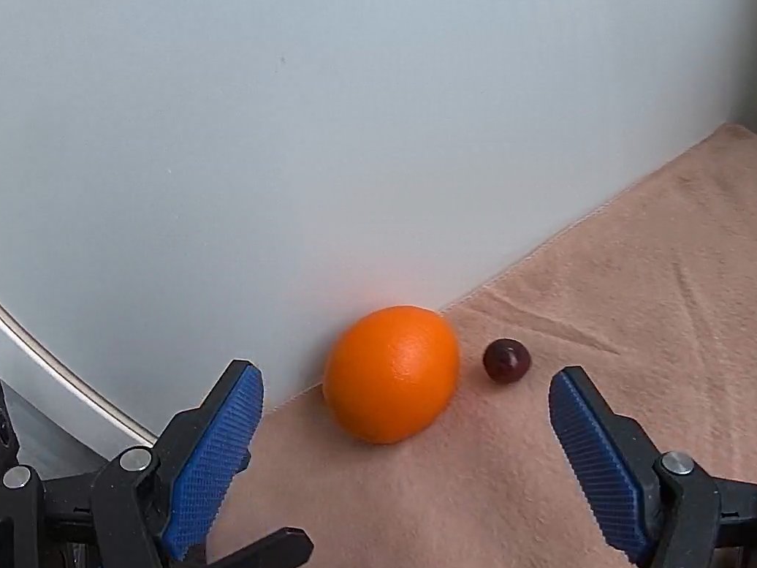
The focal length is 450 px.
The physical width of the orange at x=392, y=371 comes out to 6.9 cm.
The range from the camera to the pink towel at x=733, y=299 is 17.5 cm.
